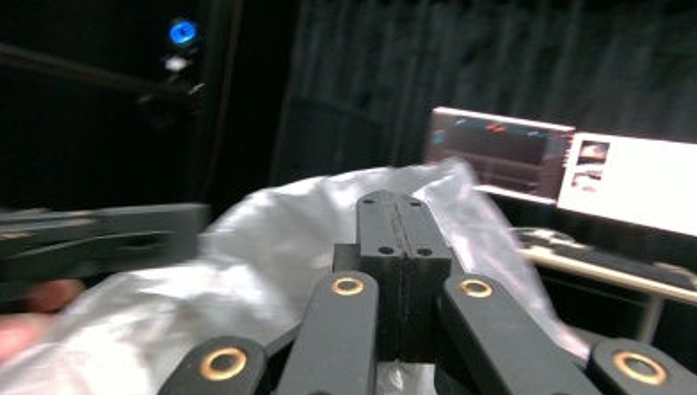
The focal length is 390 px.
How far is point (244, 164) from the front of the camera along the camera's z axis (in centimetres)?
156.5

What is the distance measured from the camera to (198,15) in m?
1.398

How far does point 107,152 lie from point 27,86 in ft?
0.949

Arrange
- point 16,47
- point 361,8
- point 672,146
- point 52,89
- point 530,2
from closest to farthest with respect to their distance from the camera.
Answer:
point 16,47, point 52,89, point 672,146, point 530,2, point 361,8

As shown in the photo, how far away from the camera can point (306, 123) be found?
63.31 inches

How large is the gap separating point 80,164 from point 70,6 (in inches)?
19.69

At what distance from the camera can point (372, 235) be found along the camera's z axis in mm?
88

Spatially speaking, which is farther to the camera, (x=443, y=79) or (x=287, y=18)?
(x=443, y=79)

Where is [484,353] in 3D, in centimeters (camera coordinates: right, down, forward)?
(1.9, 2.2, 5.5)

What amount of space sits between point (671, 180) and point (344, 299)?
1836 mm

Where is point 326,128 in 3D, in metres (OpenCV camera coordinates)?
(-0.090, -0.283, 1.599)

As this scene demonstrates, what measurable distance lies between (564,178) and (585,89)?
486mm

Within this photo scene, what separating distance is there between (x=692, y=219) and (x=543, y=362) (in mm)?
1830

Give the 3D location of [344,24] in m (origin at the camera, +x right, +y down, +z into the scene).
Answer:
(-0.025, -1.024, 2.274)

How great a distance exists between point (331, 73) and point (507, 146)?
113.4 cm

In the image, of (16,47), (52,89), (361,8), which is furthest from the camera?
(361,8)

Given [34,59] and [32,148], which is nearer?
[34,59]

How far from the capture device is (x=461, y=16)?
1.995m

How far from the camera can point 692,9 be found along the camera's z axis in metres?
1.618

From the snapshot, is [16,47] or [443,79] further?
[443,79]

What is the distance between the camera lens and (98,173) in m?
1.377

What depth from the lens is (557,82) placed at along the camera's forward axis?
183.0cm

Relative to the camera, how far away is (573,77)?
180.3cm
